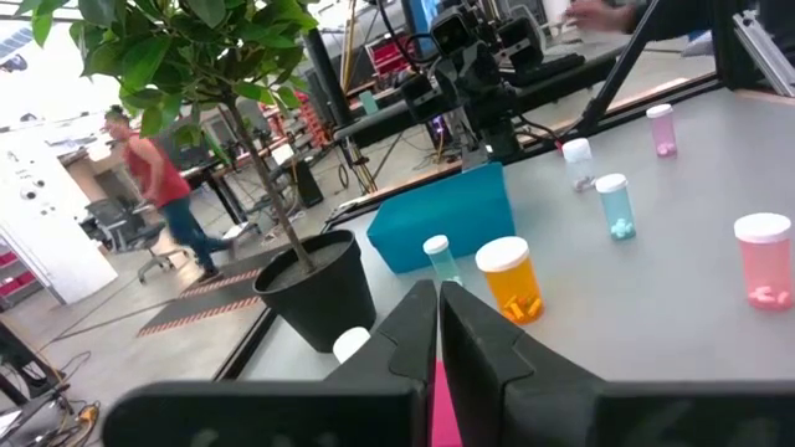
the bottle seen at 578,157 left-right relation to gripper: Right
tool tip to the white cap seen at 763,227: 23.0 cm
the bottle seen at 578,157 depth along approach from the gripper tips: 36.7 cm
